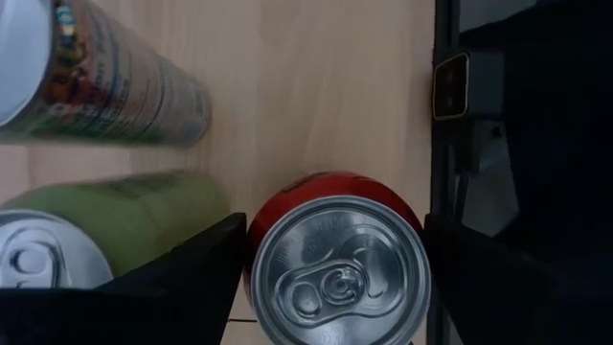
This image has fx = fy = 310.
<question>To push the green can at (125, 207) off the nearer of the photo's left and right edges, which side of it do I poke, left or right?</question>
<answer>Right</answer>
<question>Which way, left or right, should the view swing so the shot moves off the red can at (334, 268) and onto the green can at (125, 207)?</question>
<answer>Left</answer>
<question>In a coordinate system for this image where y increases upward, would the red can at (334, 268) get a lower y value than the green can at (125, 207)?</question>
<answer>Yes</answer>
